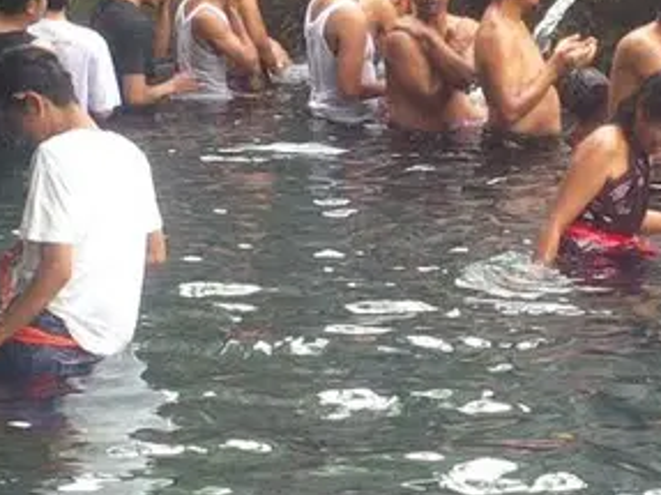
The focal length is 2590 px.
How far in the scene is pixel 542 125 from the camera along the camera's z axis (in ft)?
41.8

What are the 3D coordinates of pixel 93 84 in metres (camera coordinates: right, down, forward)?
(-1.07, -0.74, 11.83)

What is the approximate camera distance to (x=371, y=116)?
13.7 m

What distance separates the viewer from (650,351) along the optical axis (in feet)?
28.9

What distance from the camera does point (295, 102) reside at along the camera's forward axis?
14.5 m

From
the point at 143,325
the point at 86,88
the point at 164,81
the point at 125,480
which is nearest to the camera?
the point at 125,480

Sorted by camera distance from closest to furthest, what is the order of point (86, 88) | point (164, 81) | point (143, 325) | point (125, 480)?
point (125, 480)
point (143, 325)
point (86, 88)
point (164, 81)

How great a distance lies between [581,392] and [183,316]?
182 centimetres

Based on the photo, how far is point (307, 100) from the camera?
1451cm

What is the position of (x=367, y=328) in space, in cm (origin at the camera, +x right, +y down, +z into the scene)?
(13, 29, 934)

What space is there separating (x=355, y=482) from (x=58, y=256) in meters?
1.12

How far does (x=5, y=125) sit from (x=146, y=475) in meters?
5.09

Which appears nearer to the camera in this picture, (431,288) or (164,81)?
(431,288)

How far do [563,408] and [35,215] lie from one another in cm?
176

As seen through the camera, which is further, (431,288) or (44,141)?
(431,288)

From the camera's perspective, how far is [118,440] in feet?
25.8

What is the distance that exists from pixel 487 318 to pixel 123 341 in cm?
163

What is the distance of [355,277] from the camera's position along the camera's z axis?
33.4 ft

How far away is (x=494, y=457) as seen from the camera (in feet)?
25.2

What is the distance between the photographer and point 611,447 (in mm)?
7745

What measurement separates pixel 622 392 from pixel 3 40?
4333 millimetres

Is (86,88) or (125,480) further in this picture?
(86,88)

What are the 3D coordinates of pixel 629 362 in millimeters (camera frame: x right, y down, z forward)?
(1002, 388, 8661)
